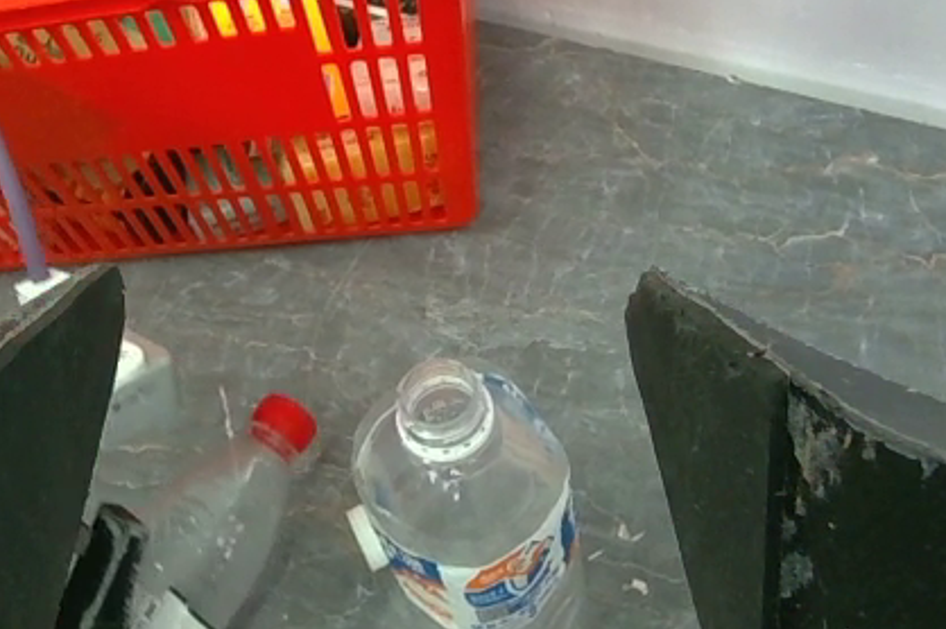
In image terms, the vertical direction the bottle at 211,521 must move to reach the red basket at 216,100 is up.
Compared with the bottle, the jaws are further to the right in the image.
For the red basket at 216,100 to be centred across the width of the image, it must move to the right.
